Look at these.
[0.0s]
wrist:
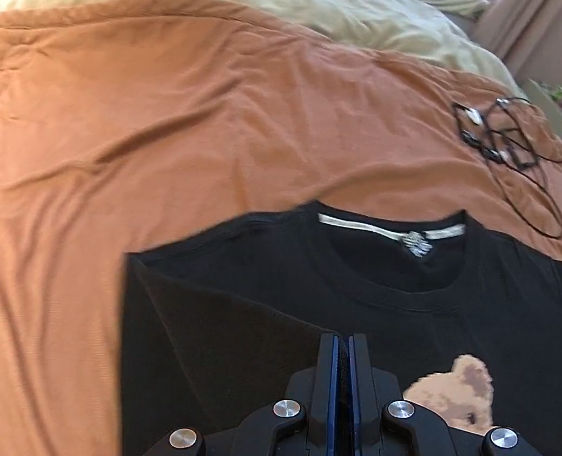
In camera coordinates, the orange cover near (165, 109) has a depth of 35.5 cm.
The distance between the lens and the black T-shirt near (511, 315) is 27.8 cm.
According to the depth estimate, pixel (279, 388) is 20.5 cm from the camera.
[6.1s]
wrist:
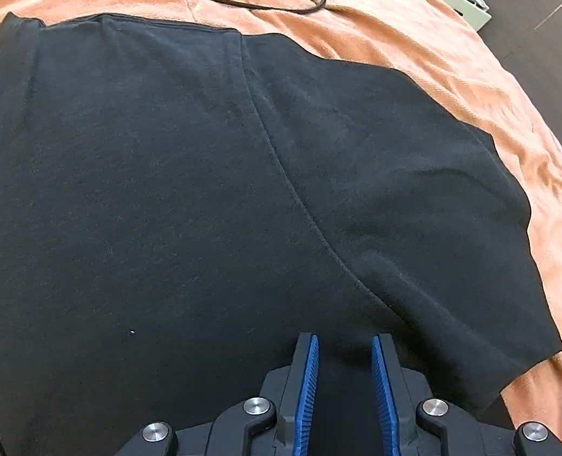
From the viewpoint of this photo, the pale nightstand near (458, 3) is 84.1 cm away.
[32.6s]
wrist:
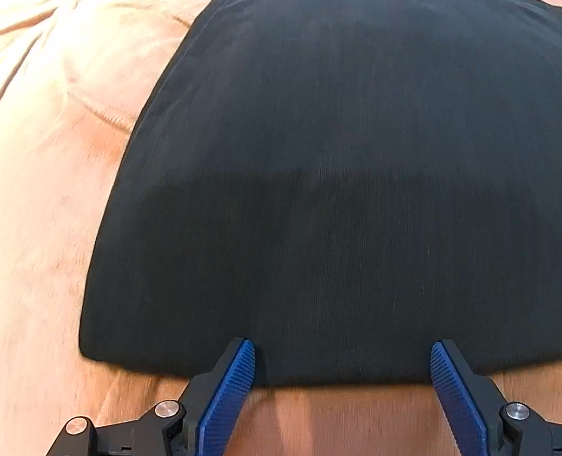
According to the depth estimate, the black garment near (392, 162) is 13.4 cm from the camera.
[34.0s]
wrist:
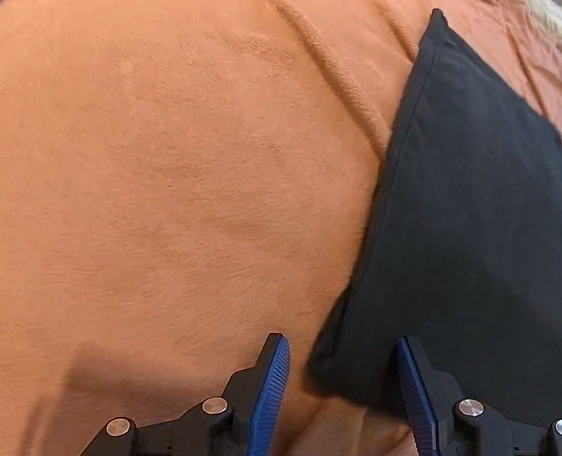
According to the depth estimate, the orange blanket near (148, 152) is 11.8 cm from the camera.
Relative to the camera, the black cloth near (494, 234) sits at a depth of 16.6 cm.
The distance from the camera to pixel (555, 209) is 21.1 cm.
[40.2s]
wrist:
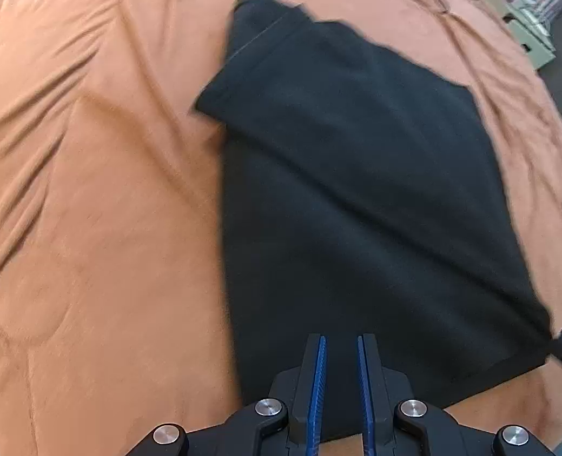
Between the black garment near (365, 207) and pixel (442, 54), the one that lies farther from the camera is pixel (442, 54).
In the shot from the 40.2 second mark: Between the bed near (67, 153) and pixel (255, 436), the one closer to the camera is pixel (255, 436).
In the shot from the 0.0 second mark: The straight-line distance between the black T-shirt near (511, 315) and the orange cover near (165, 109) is 44.6 cm.
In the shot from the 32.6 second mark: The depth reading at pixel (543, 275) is 10.4 cm.
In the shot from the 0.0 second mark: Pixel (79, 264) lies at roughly 23.7 cm from the camera.
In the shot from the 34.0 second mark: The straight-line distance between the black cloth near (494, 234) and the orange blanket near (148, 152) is 18.4 cm.
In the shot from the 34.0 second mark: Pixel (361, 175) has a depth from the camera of 15.0 cm.
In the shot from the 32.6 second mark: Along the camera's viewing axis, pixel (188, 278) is 12.5 cm out.
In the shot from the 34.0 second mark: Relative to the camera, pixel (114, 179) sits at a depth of 11.0 cm.
